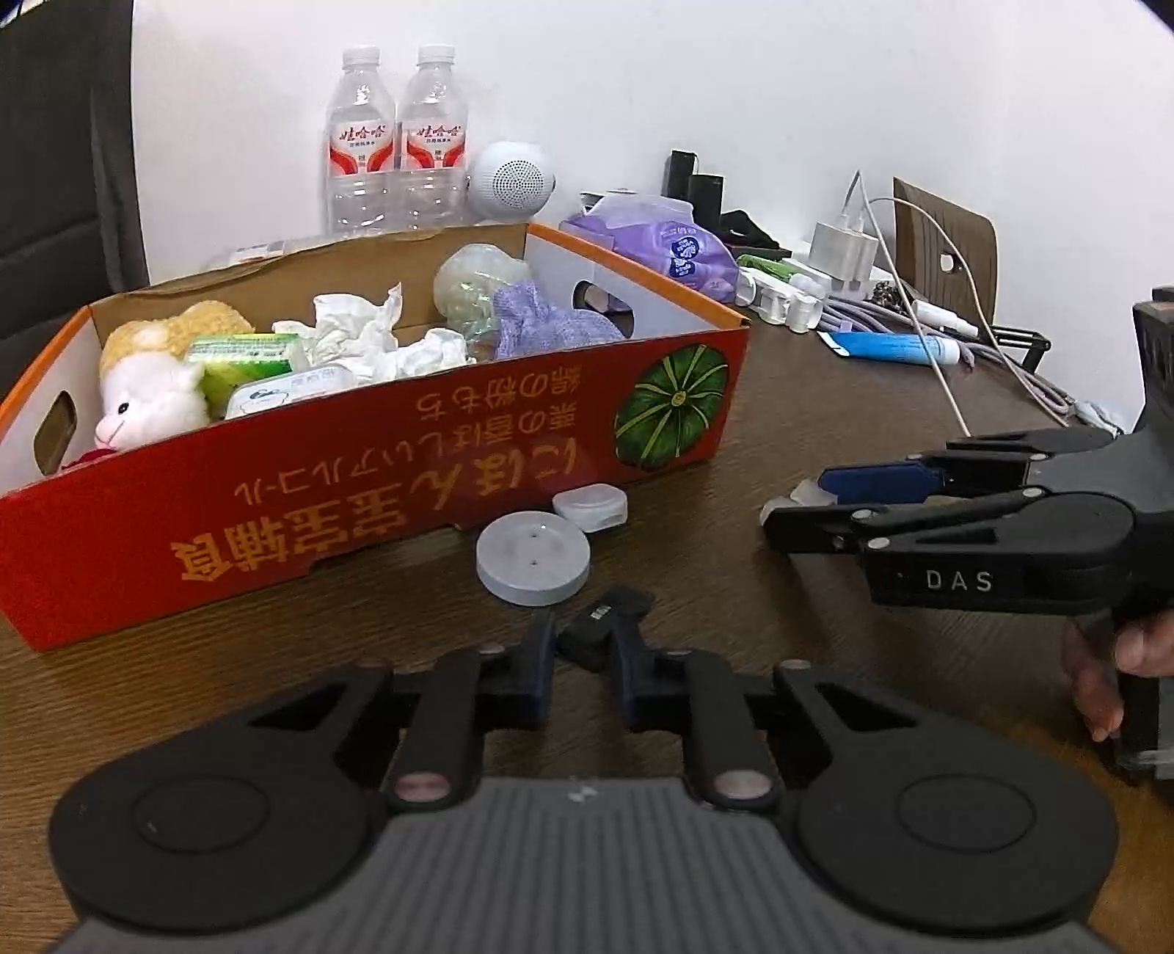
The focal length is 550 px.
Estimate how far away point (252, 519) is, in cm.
15.1
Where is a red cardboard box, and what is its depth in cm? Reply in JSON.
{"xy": [412, 448], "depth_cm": 16.9}
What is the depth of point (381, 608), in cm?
17.2
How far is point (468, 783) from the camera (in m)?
0.061
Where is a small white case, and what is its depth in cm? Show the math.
Pixel: (591, 507)
Opposite edges: (561, 516), (627, 500)
Size in the image = √((627 − 561)² + (516 − 500)²) = 68 px
Physical size ≈ 2.6 cm
Depth = focal length × physical size / size in the image = 550 × 2.6 / 68 = 21.0 cm
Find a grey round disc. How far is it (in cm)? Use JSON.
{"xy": [534, 555], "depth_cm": 18.7}
